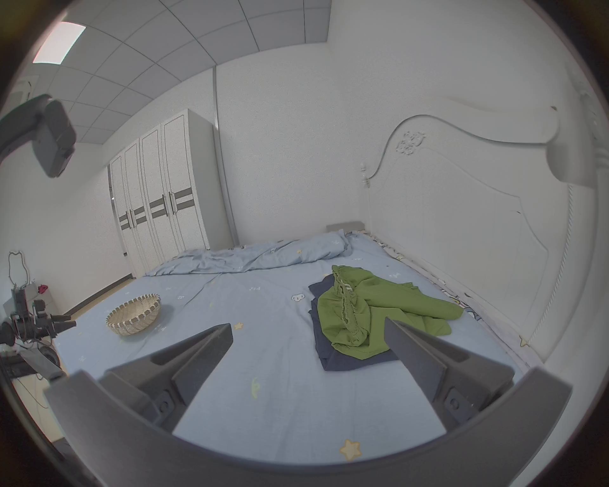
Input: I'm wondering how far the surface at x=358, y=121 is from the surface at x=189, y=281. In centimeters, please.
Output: about 169.6cm
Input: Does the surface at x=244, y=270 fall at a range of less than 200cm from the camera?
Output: yes
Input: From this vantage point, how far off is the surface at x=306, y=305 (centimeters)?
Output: about 55.0cm
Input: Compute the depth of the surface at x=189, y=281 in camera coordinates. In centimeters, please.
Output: about 86.8cm
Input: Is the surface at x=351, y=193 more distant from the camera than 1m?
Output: yes
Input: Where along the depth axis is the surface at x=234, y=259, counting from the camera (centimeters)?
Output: about 99.9cm
